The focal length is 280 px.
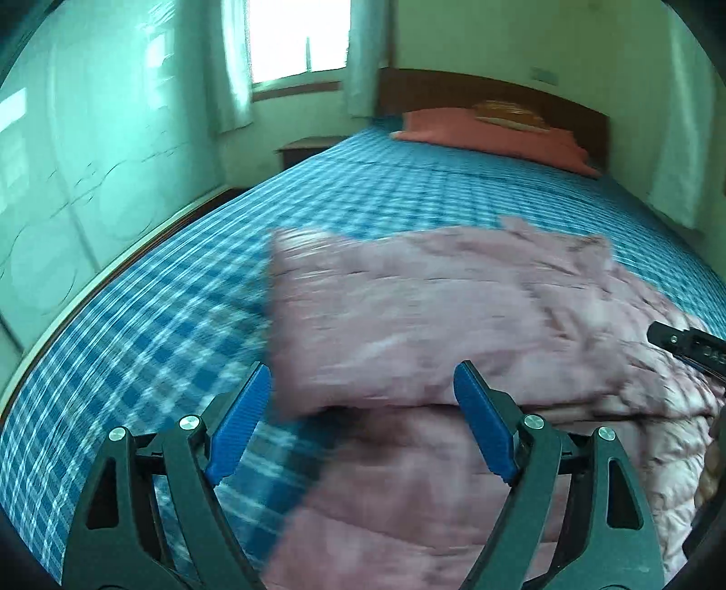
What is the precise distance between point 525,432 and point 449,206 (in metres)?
0.49

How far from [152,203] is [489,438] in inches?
93.59

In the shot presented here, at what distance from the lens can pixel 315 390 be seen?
0.497ft

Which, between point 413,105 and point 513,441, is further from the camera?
point 413,105

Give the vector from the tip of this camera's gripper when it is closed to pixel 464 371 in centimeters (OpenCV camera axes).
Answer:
(4.1, -0.5, -2.7)

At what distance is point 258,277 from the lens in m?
0.33

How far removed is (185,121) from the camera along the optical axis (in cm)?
164.6

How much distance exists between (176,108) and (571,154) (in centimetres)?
272.2

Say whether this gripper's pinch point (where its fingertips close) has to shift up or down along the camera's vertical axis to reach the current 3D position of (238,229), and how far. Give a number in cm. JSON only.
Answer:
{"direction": "up", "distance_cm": 14.8}

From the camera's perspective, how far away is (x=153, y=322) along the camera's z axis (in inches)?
10.32

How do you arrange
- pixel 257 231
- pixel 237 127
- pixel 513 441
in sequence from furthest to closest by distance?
pixel 237 127, pixel 257 231, pixel 513 441

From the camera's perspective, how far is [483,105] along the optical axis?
1.25 metres

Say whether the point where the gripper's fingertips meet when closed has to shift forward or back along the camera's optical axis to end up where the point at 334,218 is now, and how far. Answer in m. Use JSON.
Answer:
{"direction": "forward", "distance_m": 0.320}

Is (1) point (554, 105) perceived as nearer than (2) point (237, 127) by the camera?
Yes

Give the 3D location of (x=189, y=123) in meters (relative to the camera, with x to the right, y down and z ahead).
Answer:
(-1.443, -1.449, 1.696)

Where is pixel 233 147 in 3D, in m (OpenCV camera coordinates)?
(-1.201, -1.384, 2.153)

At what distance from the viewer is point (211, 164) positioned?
6.958 ft

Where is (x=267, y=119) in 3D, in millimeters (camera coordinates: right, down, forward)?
(-799, -1491, 1935)

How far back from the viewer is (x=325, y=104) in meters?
1.77

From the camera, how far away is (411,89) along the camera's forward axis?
1.49 metres

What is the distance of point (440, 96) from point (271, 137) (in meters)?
1.41

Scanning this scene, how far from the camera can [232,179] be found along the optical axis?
2377mm

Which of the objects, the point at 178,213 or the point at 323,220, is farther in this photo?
the point at 178,213

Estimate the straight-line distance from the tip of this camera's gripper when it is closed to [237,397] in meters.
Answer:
0.06

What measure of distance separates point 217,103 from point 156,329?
2485 millimetres

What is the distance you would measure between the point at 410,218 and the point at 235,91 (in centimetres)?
228.8

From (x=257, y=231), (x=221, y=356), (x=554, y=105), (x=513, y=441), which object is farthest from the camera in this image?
(x=554, y=105)
